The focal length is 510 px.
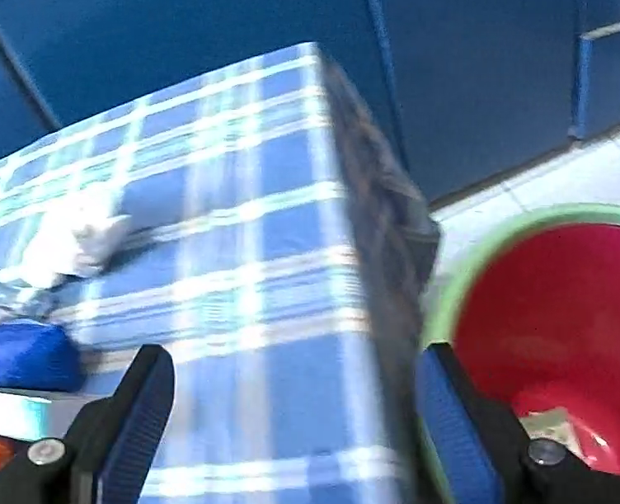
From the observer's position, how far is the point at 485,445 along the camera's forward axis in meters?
0.082

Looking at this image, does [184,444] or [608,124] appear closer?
[184,444]

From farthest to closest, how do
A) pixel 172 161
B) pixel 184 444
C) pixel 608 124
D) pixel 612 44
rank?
pixel 608 124, pixel 612 44, pixel 172 161, pixel 184 444

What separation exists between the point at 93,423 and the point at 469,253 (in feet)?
0.790

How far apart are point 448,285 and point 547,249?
9.1cm

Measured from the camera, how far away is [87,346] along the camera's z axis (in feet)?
0.853

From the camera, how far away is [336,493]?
179mm

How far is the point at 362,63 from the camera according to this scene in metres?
0.682

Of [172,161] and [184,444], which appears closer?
[184,444]

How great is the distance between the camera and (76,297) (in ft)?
0.941

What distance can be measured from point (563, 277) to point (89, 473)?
1.104 feet

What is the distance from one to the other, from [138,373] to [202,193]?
0.220 metres

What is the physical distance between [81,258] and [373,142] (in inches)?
11.34

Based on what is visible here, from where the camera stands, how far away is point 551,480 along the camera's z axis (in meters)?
0.070

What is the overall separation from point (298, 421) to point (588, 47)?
0.869m

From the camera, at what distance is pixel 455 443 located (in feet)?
0.304

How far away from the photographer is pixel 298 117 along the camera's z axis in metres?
0.333

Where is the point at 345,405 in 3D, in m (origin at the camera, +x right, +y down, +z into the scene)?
(0.015, 0.063, 0.201)

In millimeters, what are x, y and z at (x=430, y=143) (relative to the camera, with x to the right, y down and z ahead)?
(206, -183, 828)

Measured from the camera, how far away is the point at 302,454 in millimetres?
193

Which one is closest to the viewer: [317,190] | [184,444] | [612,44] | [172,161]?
[184,444]

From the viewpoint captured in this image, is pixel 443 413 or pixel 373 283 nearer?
pixel 443 413

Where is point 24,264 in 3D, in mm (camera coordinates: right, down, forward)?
(-207, 11, 325)
